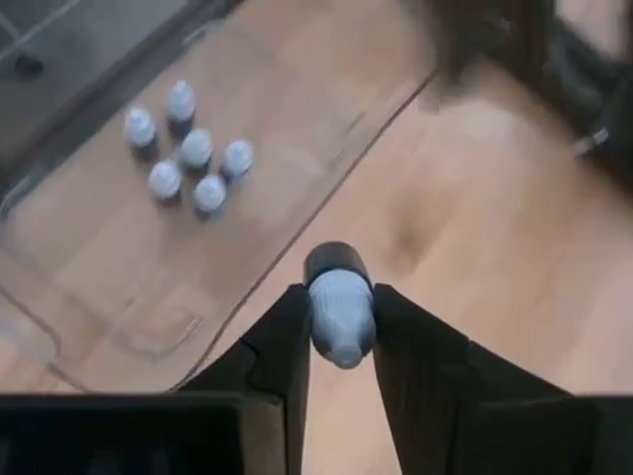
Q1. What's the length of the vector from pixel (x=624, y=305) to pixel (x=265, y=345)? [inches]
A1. approximately 15.9 in

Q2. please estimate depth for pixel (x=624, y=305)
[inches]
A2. approximately 14.7 in

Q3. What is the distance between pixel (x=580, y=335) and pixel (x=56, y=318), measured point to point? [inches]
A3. approximately 15.1 in

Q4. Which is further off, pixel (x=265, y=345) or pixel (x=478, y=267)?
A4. pixel (x=478, y=267)

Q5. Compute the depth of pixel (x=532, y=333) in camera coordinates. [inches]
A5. approximately 13.4 in

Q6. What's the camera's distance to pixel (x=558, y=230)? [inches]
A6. approximately 14.6 in

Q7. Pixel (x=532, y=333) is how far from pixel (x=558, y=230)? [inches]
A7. approximately 3.6 in

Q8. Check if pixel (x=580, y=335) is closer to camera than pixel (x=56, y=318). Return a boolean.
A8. false

